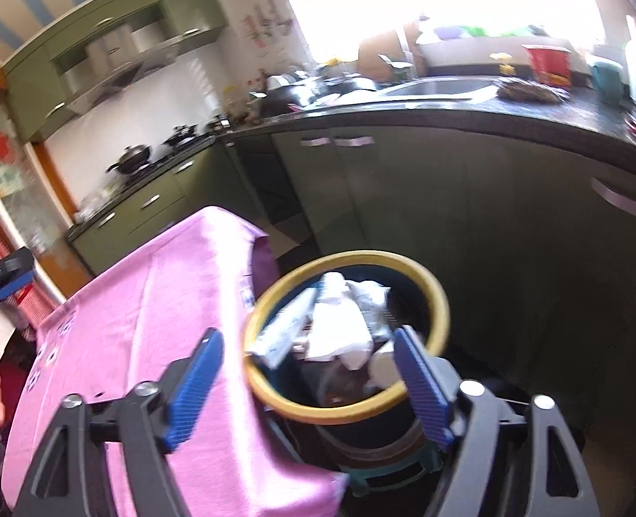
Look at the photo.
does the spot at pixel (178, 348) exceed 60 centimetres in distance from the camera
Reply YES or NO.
NO

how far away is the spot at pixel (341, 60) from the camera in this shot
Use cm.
110.7

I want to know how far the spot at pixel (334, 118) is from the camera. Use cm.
61.1

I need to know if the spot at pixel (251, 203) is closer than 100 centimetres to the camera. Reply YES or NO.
NO

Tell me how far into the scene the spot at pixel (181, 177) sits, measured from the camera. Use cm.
165.7

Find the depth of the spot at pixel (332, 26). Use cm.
106.3

